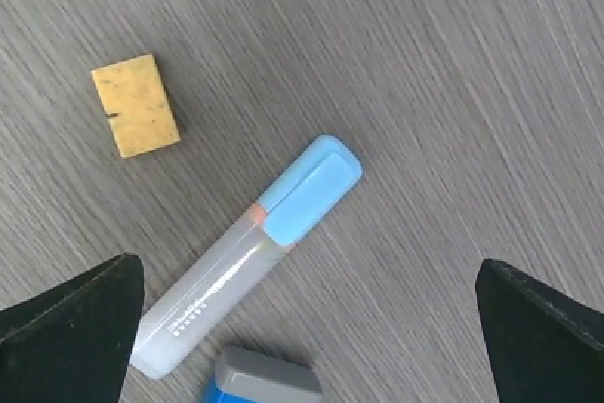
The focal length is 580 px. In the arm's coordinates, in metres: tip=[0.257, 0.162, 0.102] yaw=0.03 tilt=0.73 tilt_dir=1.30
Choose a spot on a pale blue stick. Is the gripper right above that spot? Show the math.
Pale blue stick: pixel (242, 260)
Where the gripper would land: (259, 212)
Error right in the picture ≈ -0.007 m
Error up in the picture ≈ -0.019 m
Picture right, in the arm's axes = (cos(yaw), sin(yaw)) = (cos(0.03), sin(0.03)) = (1.000, 0.030)
Picture up, in the arm's axes = (-sin(yaw), cos(yaw)) = (-0.030, 1.000)
Move = error right × picture right + error up × picture up = -0.007 × (1.000, 0.030) + (-0.019) × (-0.030, 1.000) = (-0.006, -0.019) m
Target = tip + move = (0.257, 0.162) + (-0.006, -0.019) = (0.251, 0.143) m
Length of the move = √((-0.006)² + (-0.019)²) = 0.01992 m
Lined up (within 0.02 m)? 0.01992 < 0.02, so yes
